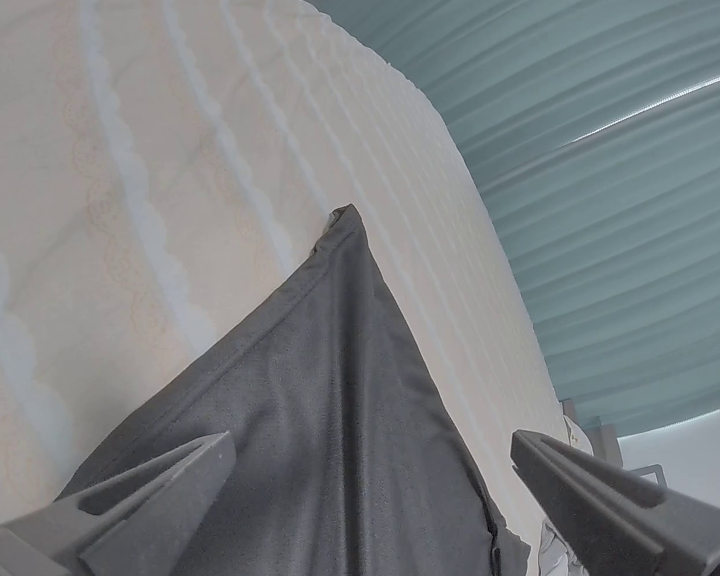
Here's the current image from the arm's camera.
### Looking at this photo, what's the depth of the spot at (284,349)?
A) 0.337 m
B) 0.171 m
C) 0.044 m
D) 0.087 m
B)

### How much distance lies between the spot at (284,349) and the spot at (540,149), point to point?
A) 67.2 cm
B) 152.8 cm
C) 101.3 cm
B)

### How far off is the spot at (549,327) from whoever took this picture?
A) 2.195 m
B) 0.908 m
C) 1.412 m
C)

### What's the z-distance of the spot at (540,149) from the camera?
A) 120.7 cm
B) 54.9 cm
A)

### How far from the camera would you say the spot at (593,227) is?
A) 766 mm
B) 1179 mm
B)

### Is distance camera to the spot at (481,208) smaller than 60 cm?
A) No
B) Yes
A)

